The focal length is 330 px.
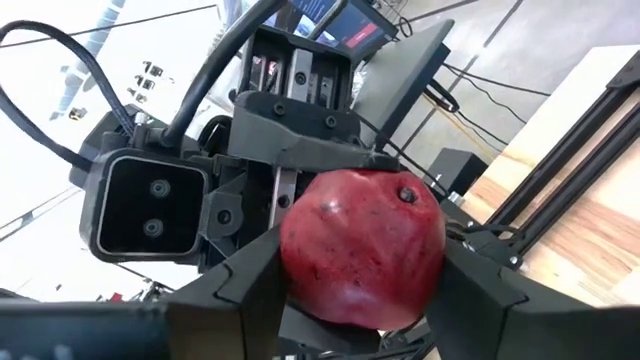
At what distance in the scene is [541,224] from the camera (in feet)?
1.46

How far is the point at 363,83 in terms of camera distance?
110.3 centimetres

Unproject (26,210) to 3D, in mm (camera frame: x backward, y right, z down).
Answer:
(-2806, -2560, 249)

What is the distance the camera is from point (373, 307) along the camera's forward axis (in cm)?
7.8

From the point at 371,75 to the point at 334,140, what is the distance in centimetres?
99.4

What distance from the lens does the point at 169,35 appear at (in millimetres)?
3334

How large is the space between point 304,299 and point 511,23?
3.05 m

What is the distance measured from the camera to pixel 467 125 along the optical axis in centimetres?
150.4

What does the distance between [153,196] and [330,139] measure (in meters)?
0.09

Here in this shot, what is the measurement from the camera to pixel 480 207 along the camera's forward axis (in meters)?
0.56

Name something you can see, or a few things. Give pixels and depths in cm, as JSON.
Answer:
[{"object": "red fruit", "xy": [362, 245], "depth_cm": 7.7}]

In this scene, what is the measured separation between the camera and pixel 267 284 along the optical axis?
0.08 meters

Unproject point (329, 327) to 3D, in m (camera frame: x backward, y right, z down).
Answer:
(-0.092, 0.003, 0.041)

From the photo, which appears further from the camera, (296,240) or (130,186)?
(130,186)

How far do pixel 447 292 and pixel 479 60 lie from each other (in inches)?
114.64

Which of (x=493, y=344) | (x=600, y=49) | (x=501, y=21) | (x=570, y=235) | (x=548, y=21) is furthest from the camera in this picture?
(x=501, y=21)

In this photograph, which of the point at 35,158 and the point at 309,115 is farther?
the point at 35,158

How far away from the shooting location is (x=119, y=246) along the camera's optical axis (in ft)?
0.46
